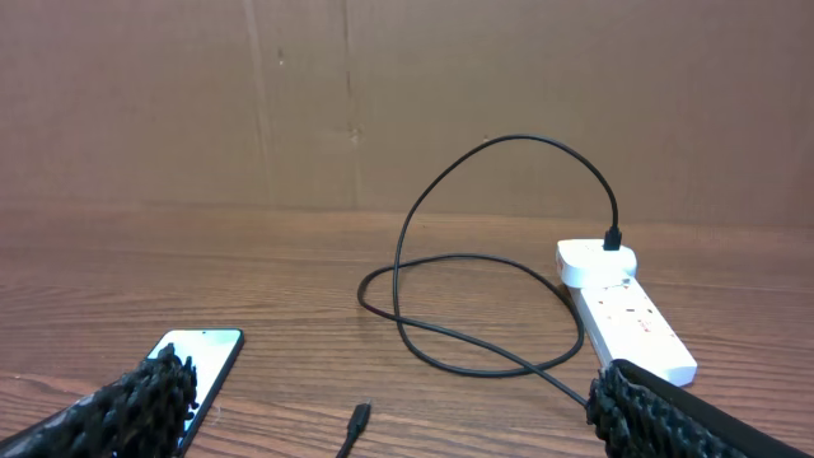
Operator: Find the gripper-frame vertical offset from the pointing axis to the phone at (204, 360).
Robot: Shift 0.175 m down.
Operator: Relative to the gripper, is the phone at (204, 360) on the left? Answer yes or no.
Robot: Yes
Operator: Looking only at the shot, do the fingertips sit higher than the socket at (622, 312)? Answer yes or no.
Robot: No.
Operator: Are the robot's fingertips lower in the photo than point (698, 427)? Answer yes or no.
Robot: No.
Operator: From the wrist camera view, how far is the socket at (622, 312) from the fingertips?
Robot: Distance is 0.325 m.
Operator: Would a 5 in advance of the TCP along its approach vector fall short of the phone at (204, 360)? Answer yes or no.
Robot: Yes
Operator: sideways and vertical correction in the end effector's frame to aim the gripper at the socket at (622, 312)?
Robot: Move 0.188 m right and 0.143 m down.
